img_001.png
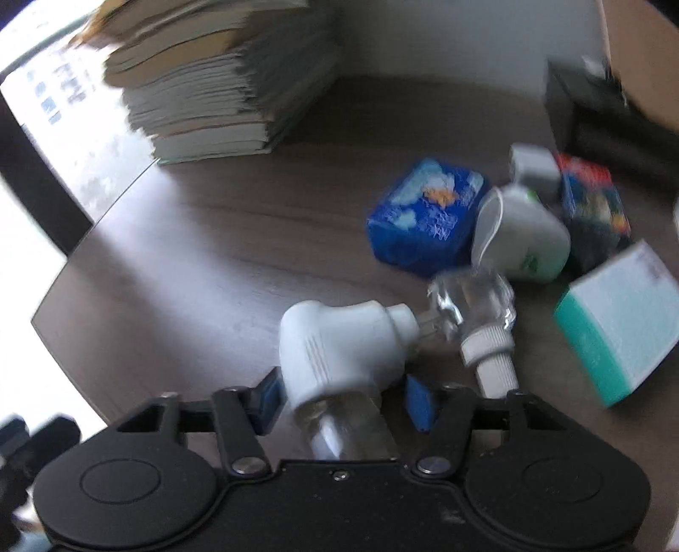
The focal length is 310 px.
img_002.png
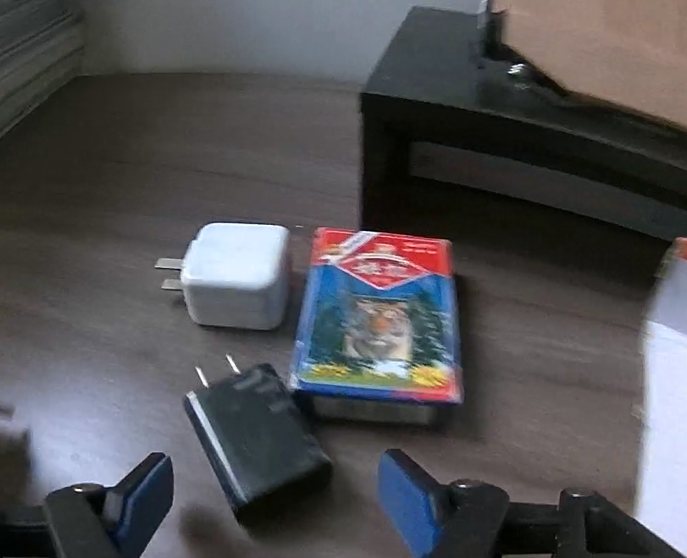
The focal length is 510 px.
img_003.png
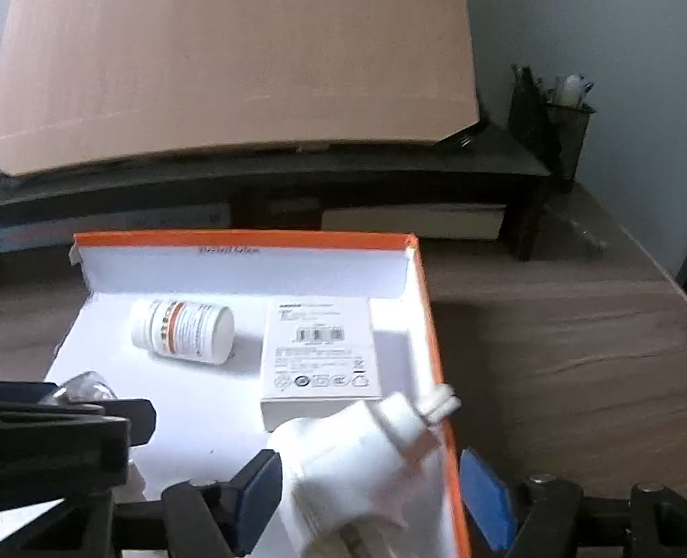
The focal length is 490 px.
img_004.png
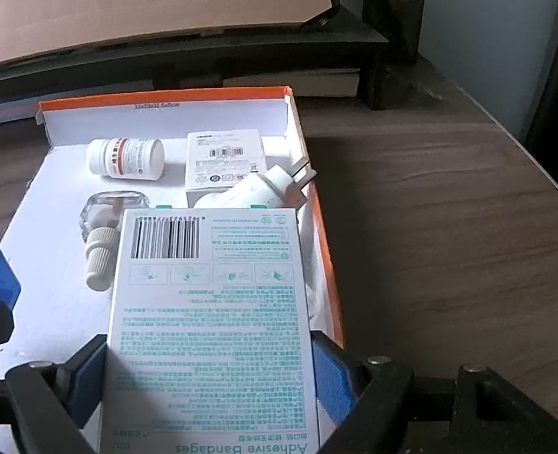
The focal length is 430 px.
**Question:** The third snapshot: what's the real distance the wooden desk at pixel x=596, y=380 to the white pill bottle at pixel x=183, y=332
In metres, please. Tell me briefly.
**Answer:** Close to 0.241 m.

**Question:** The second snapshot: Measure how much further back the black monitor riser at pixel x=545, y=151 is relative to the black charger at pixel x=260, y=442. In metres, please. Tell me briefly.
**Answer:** It's 0.055 m farther away.

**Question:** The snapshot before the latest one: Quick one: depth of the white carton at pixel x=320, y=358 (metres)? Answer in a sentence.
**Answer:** The camera is 0.239 m from the white carton at pixel x=320, y=358.

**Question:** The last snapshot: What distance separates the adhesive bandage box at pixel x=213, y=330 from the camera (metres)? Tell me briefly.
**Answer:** Looks like 0.128 m.

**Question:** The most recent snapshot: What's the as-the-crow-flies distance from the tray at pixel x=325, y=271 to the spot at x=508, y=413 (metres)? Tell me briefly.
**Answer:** It's about 0.144 m.

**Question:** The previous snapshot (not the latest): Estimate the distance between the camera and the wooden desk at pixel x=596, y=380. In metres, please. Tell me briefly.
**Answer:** It's about 0.268 m away.

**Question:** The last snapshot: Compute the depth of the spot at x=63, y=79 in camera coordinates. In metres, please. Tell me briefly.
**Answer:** The spot at x=63, y=79 sits about 0.351 m away.

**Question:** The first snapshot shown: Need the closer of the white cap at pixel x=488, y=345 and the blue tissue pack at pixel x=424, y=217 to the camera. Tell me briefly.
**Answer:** The nearer one is the white cap.

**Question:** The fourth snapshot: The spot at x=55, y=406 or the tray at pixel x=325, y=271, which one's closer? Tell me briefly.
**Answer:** The spot at x=55, y=406 is in front.

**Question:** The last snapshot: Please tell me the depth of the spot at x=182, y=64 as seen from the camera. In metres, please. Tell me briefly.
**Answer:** Approximately 0.410 m.

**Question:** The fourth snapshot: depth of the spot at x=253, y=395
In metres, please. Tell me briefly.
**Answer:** Looks like 0.118 m.

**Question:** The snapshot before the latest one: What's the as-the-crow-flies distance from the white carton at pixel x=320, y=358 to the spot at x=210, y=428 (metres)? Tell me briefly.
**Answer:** Estimated: 0.065 m.

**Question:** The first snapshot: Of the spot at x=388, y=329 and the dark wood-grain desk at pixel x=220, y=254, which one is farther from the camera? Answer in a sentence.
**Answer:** The more distant is the dark wood-grain desk at pixel x=220, y=254.

